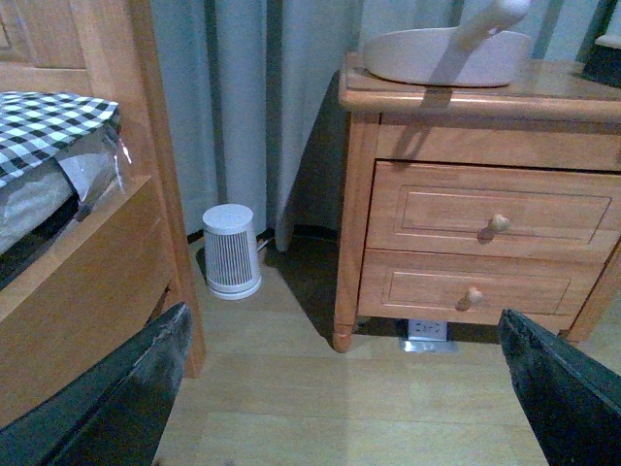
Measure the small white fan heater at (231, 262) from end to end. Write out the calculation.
Real span ≈ 22.7 cm
Endpoints: (224, 204), (236, 299)
Apparent span = √((236 - 224)² + (299 - 204)²) = 96 px
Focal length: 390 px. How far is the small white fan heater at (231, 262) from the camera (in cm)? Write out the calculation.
Distance from the camera = focal length × real span / apparent span = 390 × 22.7 / 96 = 92.2 cm
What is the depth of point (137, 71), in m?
0.433
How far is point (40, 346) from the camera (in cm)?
29.4
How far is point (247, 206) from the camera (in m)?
0.982
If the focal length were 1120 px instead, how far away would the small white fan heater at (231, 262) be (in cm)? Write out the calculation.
Distance from the camera = focal length × real span / apparent span = 1120 × 22.7 / 96 = 264.8 cm
